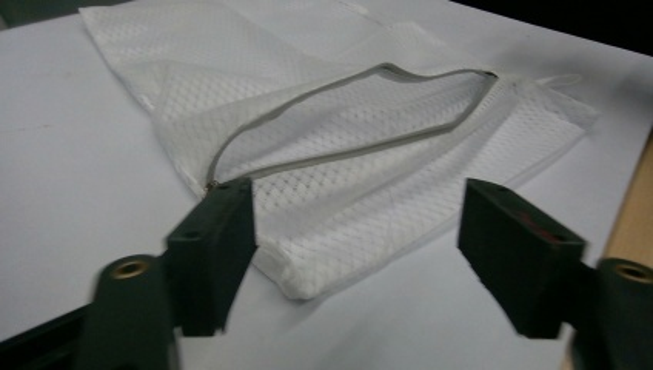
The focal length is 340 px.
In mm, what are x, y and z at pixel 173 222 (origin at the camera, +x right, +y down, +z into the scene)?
(-83, 20, 180)

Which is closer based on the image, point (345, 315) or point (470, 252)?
point (470, 252)

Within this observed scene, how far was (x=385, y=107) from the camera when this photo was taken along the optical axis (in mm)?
249

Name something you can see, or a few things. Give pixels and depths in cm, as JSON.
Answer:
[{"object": "opening clearly", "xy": [347, 122], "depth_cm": 23.2}]

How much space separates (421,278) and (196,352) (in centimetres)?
10.7

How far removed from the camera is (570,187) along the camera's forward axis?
214 millimetres

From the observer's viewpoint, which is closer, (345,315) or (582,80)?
(345,315)

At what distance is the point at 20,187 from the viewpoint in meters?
0.191

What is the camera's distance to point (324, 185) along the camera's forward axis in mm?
198

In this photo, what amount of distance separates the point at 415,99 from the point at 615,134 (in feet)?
0.511

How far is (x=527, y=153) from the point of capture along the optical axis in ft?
0.761

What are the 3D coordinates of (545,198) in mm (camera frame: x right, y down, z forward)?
(137, 8, 207)

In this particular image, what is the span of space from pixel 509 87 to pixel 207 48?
0.273 meters

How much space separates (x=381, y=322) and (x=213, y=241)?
0.344 ft

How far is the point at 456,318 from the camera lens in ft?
0.499

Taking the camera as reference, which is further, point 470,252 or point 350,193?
point 350,193

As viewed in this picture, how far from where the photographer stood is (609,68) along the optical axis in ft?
1.086

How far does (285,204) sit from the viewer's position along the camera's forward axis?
0.190 metres
